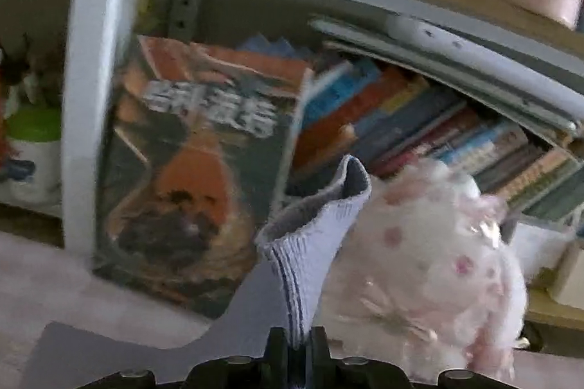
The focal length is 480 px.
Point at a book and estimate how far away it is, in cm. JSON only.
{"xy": [196, 164], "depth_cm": 39.2}
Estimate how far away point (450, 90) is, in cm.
46.0
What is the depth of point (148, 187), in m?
0.407
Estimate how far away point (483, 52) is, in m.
0.340
